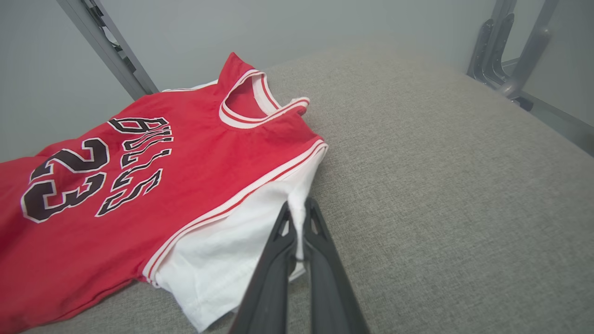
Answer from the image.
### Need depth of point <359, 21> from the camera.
58.5cm

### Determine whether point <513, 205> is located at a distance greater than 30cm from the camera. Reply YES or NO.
NO

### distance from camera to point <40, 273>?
16.8cm

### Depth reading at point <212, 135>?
24.2cm

